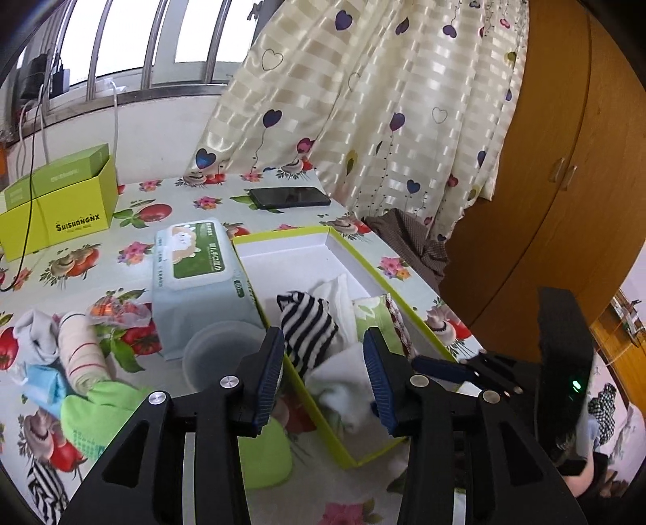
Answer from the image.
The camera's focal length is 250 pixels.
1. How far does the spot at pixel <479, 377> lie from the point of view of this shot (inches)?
6.5
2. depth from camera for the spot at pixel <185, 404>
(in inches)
2.6
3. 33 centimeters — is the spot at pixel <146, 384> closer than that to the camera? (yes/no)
yes
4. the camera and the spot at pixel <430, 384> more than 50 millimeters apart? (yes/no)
yes
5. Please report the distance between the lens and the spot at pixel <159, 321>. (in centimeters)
16.7
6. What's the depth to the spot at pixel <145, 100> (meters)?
0.323
